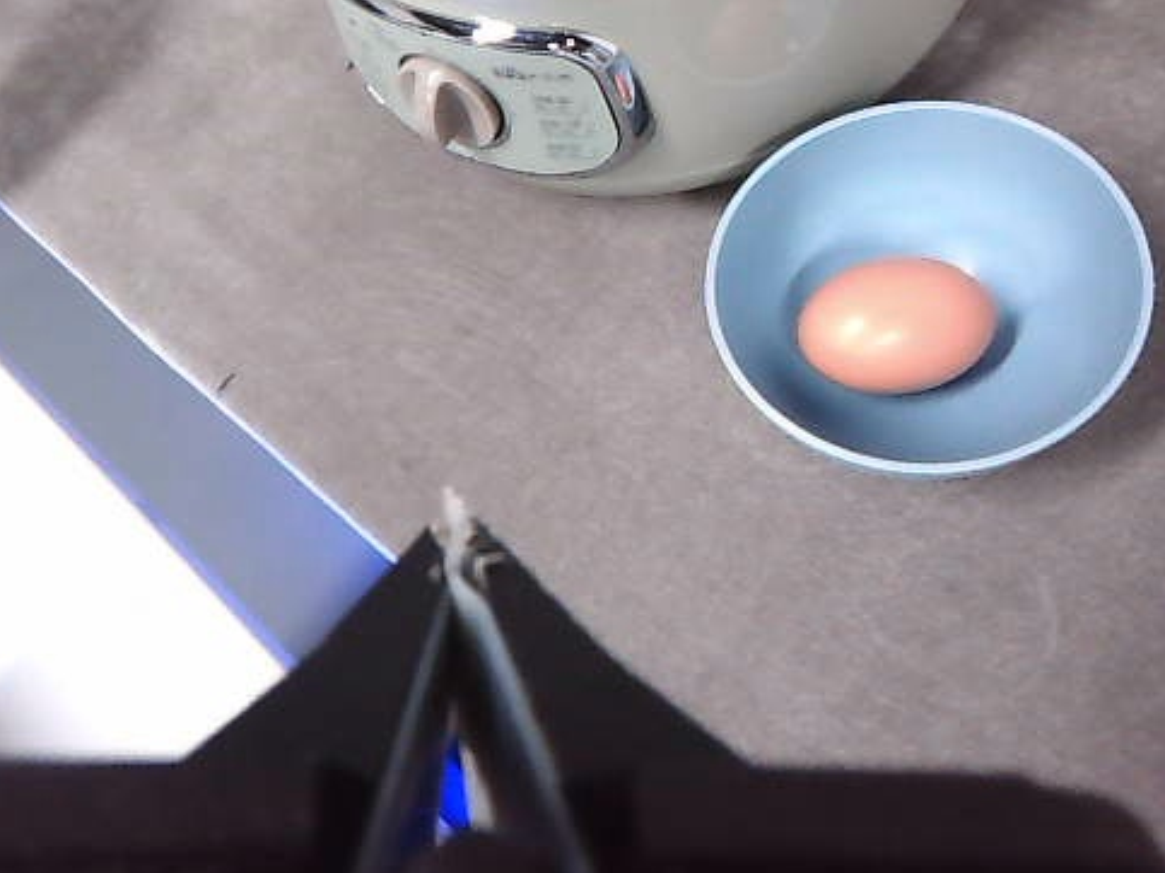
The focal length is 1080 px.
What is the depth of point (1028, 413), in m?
0.314
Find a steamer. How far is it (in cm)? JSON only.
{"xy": [635, 6], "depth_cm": 31.0}
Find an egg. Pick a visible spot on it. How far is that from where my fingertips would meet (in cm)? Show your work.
Where the fingertips would meet: pixel (457, 551), depth ≈ 13.4 cm
Egg: pixel (898, 321), depth ≈ 33.3 cm
Forward = object depth − fingertip depth = 33.3 − 13.4 = 19.9 cm
Right of the fingertips ≈ 13.4 cm
Down from the fingertips ≈ -3.2 cm
Distance = √(forward² + right² + down²) = √(19.9² + 13.4² + (-3.2)²) = 24.2 cm
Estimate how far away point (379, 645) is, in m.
0.098
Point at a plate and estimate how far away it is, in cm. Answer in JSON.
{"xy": [1067, 394], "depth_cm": 30.6}
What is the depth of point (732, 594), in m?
0.356
